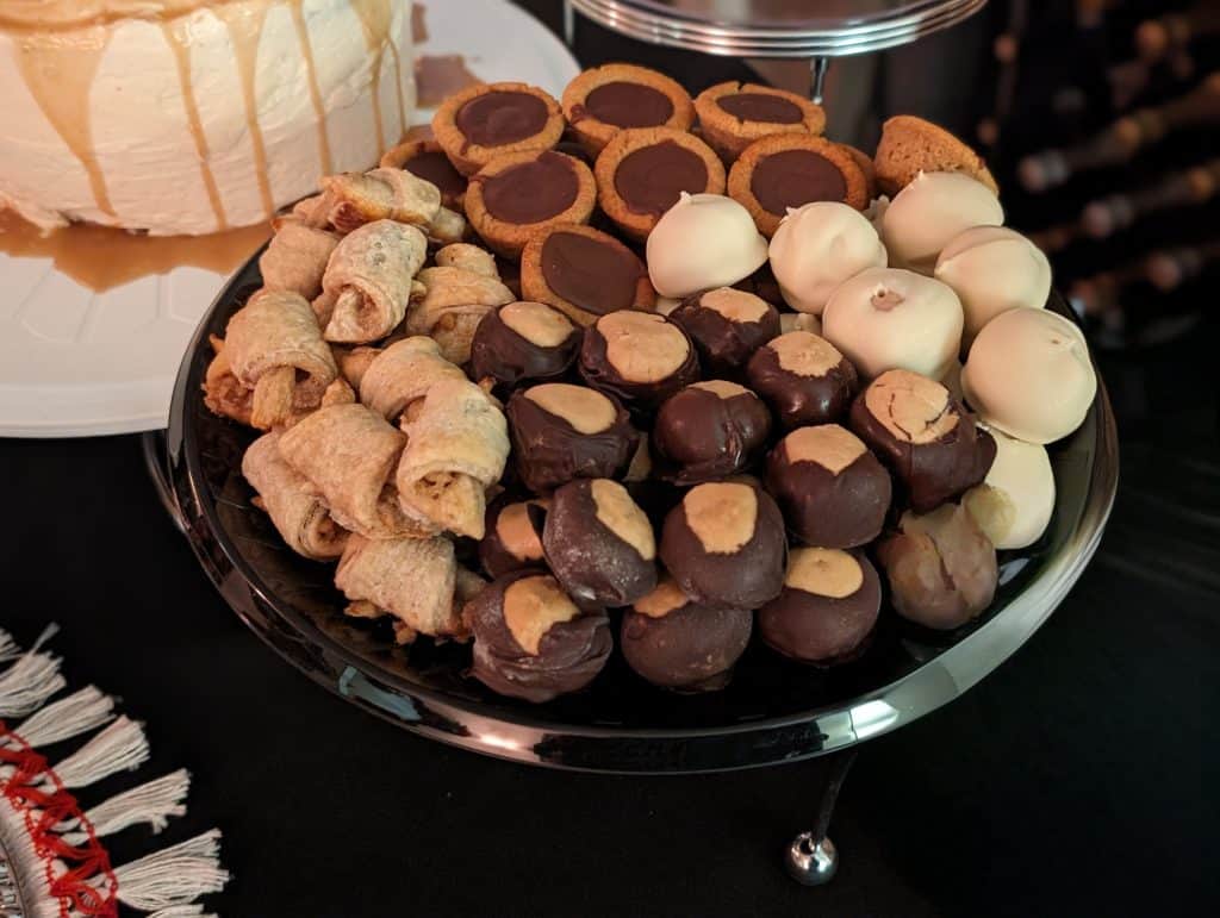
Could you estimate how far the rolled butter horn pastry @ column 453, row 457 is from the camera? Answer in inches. 16.7
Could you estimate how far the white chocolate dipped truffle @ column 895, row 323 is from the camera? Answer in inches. 17.9
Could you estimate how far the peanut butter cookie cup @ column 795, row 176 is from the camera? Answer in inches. 20.6
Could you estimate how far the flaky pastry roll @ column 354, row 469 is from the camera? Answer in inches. 17.2
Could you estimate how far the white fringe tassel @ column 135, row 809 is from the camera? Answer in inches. 20.5
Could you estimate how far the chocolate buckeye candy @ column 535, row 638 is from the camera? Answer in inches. 16.1
